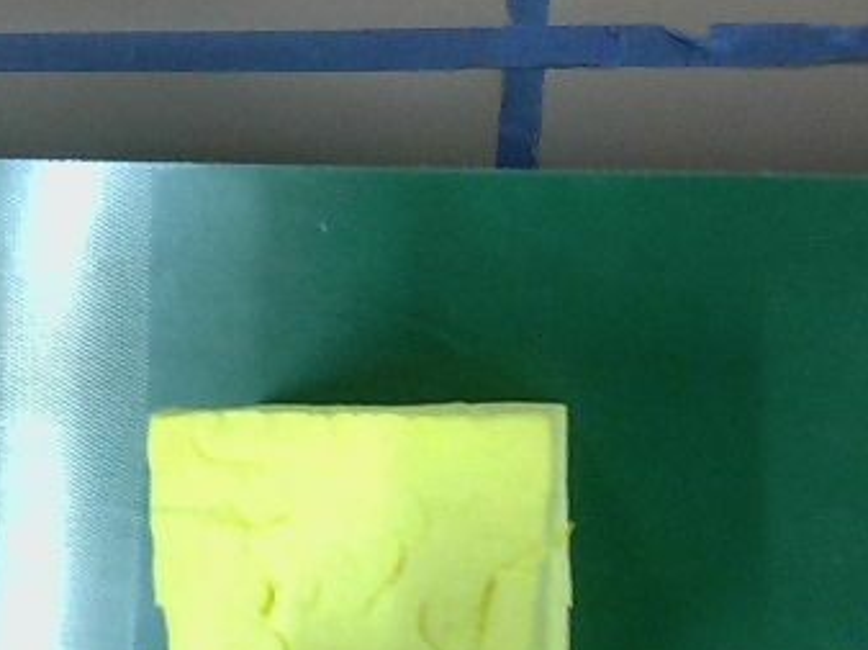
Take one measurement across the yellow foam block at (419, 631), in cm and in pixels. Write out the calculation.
True span ≈ 6.2 cm
Opposite edges: (169, 630), (567, 633)
Span in pixels = √((567 − 169)² + (633 − 630)²) = 398 px
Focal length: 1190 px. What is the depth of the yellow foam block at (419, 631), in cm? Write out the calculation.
Distance = focal length × true span ÷ span in pixels = 1190 × 6.2 ÷ 398 = 18.5 cm
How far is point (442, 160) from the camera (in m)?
0.294
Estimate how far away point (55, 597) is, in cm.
23.8
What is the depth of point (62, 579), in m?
0.238
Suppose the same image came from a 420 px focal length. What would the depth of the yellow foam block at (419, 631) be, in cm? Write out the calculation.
Distance = focal length × true span ÷ span in pixels = 420 × 6.2 ÷ 398 = 6.5 cm
